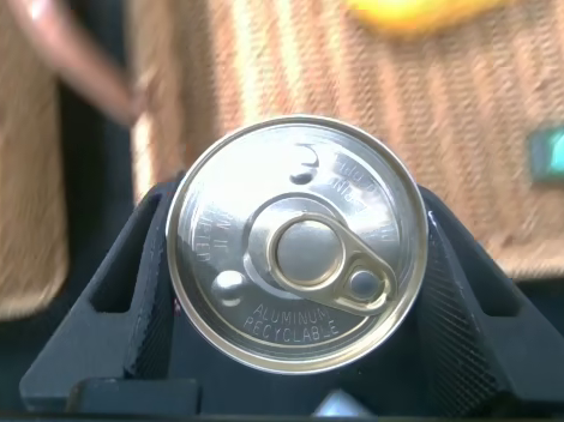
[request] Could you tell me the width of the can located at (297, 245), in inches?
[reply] about 2.7 inches
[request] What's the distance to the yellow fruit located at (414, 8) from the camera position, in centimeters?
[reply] about 20.5 centimeters
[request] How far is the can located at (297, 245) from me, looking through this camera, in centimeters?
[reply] about 10.1 centimeters
